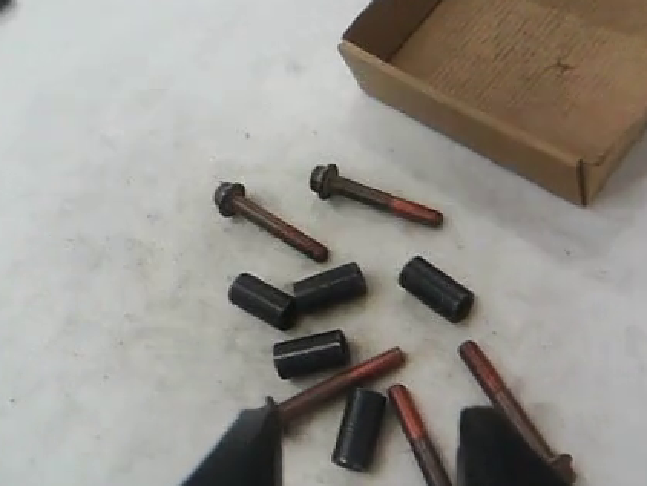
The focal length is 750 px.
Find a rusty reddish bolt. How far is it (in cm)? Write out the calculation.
Location: (472, 356)
Edge pixels: (461, 345), (573, 480)
Size in pixels = √((573 − 461)² + (480 − 345)²) = 175 px
Physical size ≈ 7.5 cm
Depth = focal length × physical size ÷ size in pixels = 750 × 7.5 ÷ 175 = 32.1 cm
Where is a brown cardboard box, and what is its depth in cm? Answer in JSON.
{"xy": [531, 37], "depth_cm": 42.1}
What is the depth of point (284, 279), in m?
0.394
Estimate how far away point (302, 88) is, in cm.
44.9
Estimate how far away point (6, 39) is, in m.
0.538
